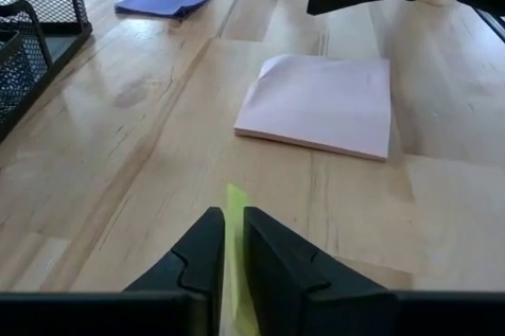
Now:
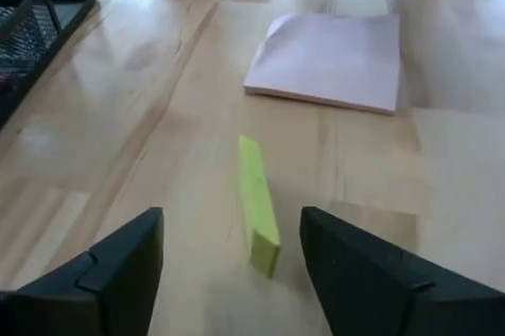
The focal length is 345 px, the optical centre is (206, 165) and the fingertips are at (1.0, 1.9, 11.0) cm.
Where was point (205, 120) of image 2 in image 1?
[193, 161]
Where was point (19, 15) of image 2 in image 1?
[9, 49]
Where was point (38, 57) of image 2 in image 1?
[26, 92]
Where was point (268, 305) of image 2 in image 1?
out of view
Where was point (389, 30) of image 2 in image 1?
[380, 75]
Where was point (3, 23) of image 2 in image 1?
out of view
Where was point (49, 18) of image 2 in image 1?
[39, 53]
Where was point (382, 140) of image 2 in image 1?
[375, 188]
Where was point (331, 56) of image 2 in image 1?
[323, 100]
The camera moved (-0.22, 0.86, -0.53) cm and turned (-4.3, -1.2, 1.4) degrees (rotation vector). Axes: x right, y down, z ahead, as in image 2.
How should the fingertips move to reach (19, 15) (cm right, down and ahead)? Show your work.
In image 1: (9, 49)
Lens distortion: small, but the parallax is too slight for a reliable depth
Estimated depth ≈ 18.6 cm
Right of the camera ≈ -10.2 cm
Down from the camera ≈ -8.2 cm
From the fingertips = (right, down, depth) − fingertips = (-10.2, -8.2, 18.6) − (1.0, 1.9, 11.0) = (-11.2, -10.1, 7.6) cm
Is that point where the fingertips would close? no
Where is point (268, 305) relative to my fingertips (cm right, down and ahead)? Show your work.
In image 1: out of view, so can't triangulate
Estimated depth ≈ 10.8 cm
Right of the camera = (x − centre x) × depth ÷ focal length = (268 − 206) × 10.8 ÷ 345 = 1.9 cm
Down from the camera = (y − centre y) × depth ÷ focal length = (305 − 165) × 10.8 ÷ 345 = 4.4 cm
From the fingertips = (right, down, depth) − fingertips = (1.9, 4.4, 10.8) − (1.0, 1.9, 11.0) = (0.9, 2.5, -0.2) cm
Is that point where the fingertips would close? no
